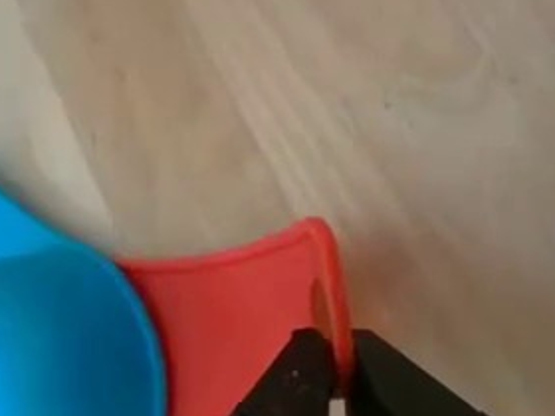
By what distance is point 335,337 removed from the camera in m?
0.109

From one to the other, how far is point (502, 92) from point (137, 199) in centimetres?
8.6

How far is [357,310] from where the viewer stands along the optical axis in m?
0.119

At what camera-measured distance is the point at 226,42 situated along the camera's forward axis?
13.8 centimetres

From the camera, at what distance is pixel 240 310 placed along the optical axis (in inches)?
5.17

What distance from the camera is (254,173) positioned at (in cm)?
13.3

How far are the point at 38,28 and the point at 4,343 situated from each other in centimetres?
8.9

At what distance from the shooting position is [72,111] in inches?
6.55

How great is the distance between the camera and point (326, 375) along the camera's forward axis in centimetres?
8.5

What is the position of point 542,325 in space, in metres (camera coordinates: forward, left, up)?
(0.100, -0.042, -0.019)

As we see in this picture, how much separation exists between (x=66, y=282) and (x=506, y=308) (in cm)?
9.1

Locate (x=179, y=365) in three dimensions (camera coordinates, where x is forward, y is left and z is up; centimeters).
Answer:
(14.1, 2.2, -3.5)

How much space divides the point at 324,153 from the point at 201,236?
0.035m

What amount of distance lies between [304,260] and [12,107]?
0.105 meters

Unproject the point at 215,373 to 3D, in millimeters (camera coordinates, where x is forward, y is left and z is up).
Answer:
(135, 13, -36)

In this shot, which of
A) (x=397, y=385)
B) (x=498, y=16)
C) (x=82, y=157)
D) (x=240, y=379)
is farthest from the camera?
(x=82, y=157)

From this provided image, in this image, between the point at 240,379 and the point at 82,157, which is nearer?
the point at 240,379

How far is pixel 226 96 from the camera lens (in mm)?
138

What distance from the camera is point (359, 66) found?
0.120 metres

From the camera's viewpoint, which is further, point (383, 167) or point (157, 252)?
point (157, 252)

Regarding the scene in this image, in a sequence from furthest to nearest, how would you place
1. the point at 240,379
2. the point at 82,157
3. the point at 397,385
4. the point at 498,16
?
the point at 82,157
the point at 240,379
the point at 498,16
the point at 397,385

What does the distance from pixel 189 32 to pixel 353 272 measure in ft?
0.214

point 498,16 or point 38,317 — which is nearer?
point 498,16
